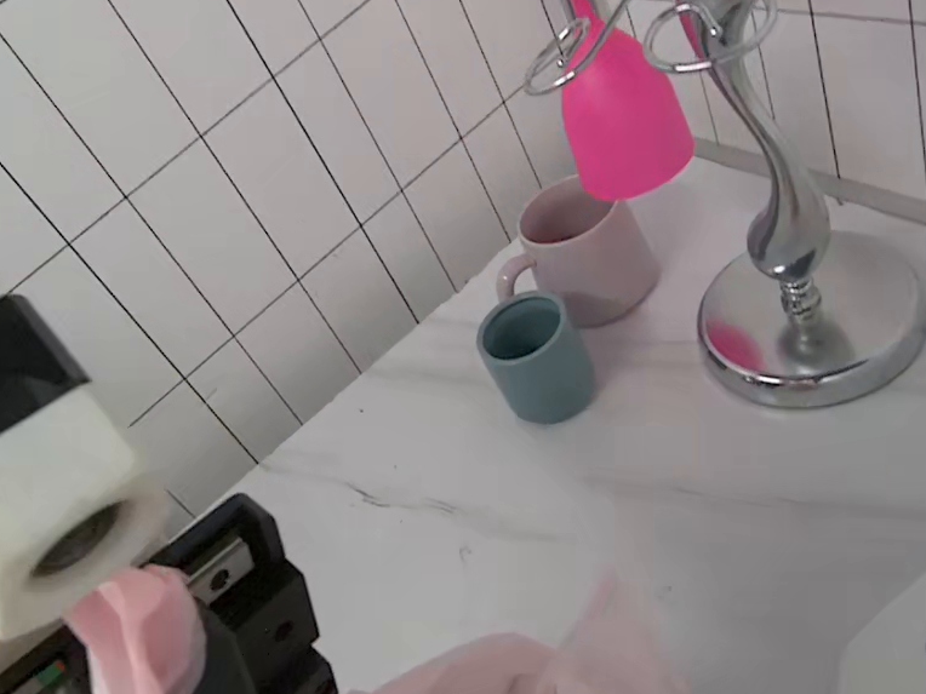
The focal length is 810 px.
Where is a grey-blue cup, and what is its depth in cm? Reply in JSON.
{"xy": [530, 343], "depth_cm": 65.7}
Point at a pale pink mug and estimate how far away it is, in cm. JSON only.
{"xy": [586, 257], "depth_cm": 65.8}
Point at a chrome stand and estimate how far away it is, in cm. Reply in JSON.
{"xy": [812, 317], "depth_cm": 57.1}
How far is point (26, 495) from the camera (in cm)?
13.6
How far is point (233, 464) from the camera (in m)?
0.827
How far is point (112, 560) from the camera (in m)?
0.153
